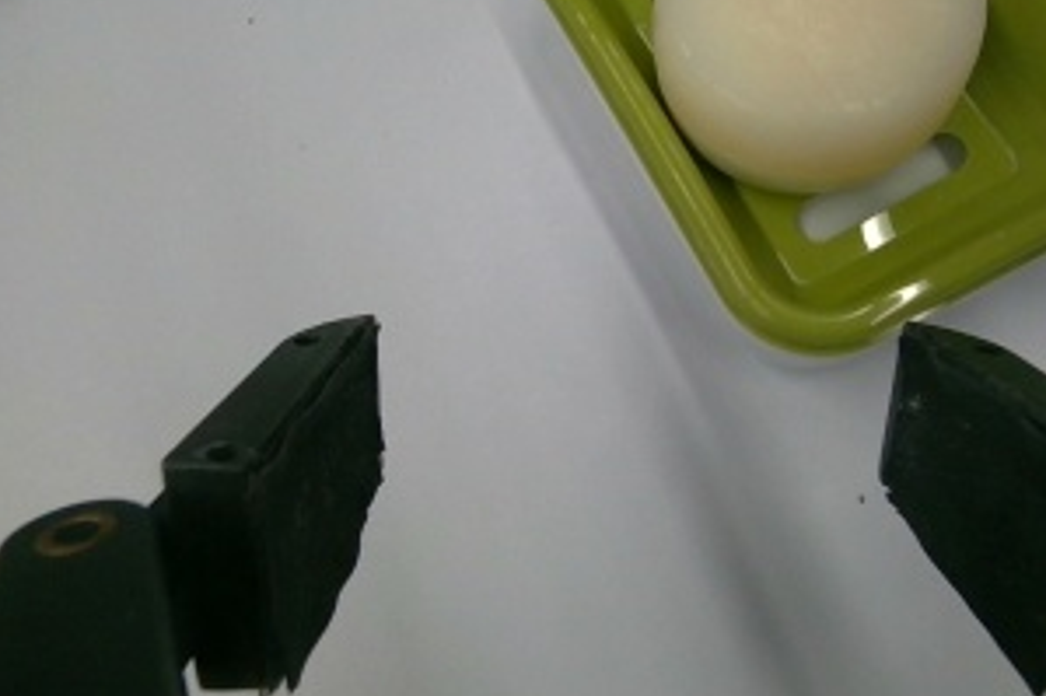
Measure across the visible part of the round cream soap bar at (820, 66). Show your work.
Actual size ≈ 6.0 cm
Edges: (655, 66), (974, 66)
Size in the image = 974 − 655 = 319 px
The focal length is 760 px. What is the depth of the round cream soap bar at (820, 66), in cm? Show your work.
Distance = focal length × actual size / size in the image = 760 × 6.0 / 319 = 14.3 cm
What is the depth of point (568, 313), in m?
0.189
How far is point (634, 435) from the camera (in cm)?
18.0
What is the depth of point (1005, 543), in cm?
7.5
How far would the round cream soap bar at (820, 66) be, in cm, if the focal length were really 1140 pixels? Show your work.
Distance = focal length × actual size / size in the image = 1140 × 6.0 / 319 = 21.4 cm
